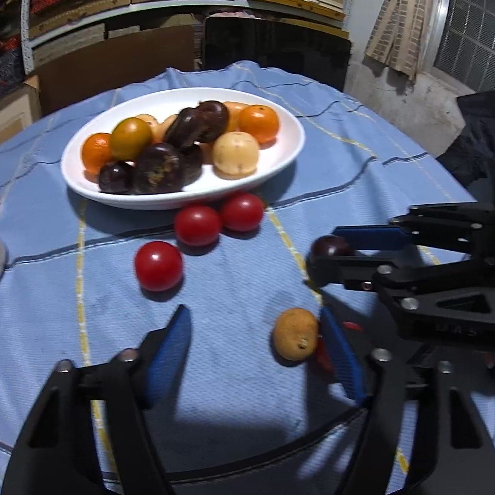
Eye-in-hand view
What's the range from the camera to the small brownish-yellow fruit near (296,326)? approx. 0.11 m
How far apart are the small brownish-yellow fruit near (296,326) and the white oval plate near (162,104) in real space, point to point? approx. 0.33 m
